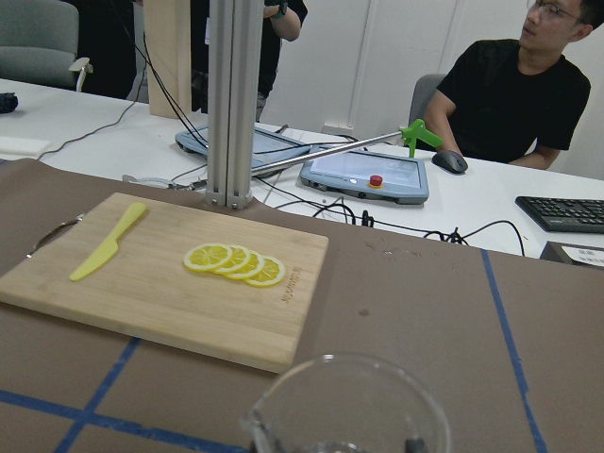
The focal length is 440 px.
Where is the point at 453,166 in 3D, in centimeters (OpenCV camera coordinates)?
(40.7, -15.8, 118.3)

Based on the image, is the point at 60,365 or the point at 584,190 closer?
the point at 60,365

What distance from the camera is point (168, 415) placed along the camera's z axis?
37.7cm

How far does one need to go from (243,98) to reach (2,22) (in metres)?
2.39

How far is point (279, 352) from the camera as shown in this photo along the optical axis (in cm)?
42.9

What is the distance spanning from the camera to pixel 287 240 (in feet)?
1.96

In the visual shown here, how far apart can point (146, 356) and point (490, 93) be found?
1.47 metres

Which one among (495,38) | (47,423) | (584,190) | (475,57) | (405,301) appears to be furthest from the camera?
(495,38)

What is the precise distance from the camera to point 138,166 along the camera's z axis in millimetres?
1008

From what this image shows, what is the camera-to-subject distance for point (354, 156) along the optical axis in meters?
1.13

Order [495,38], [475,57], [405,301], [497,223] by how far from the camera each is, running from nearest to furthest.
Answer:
1. [405,301]
2. [497,223]
3. [475,57]
4. [495,38]

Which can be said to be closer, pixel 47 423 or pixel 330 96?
pixel 47 423

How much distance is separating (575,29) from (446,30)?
3.338 feet

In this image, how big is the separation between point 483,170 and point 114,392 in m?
1.12

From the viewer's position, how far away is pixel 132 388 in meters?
0.40

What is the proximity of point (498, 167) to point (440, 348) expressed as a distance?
93.3cm

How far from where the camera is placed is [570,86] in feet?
4.70

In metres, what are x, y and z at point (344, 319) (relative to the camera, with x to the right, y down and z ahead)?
(0.048, 0.109, 0.503)

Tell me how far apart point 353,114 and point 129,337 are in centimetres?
225.6

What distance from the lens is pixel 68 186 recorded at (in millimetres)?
690

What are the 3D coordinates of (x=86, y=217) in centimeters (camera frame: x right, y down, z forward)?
(-29.2, -1.0, 58.8)

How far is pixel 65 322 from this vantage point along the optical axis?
0.45 m

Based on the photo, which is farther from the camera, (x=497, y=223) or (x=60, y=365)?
(x=497, y=223)
